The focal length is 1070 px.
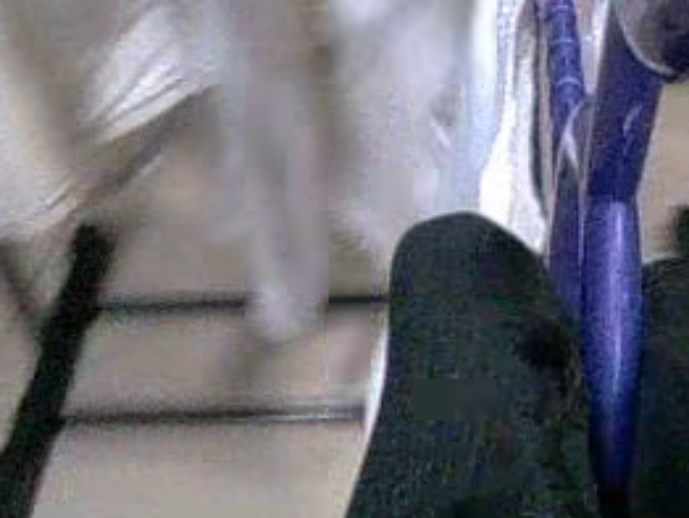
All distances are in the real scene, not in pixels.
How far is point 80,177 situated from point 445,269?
23.44 inches

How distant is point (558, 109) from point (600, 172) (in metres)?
0.053

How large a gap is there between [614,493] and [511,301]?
15mm

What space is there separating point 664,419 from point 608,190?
2.2cm

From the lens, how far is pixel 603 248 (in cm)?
8.2

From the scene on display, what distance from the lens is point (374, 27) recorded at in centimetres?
64.5

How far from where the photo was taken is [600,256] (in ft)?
0.267

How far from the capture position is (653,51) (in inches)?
2.54

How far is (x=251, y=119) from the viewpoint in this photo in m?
0.726

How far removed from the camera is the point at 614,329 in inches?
3.05

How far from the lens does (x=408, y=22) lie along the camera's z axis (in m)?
0.640

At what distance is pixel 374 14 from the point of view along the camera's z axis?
0.636 m

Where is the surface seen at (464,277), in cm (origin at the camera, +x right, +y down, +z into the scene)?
(0.9, 0.1, 7.9)

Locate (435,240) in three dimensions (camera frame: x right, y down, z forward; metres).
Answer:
(0.007, -0.002, 0.085)

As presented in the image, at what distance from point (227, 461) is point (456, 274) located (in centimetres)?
90.4

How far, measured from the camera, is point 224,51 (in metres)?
0.687

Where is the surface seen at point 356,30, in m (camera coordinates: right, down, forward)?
(0.008, -0.142, 0.651)
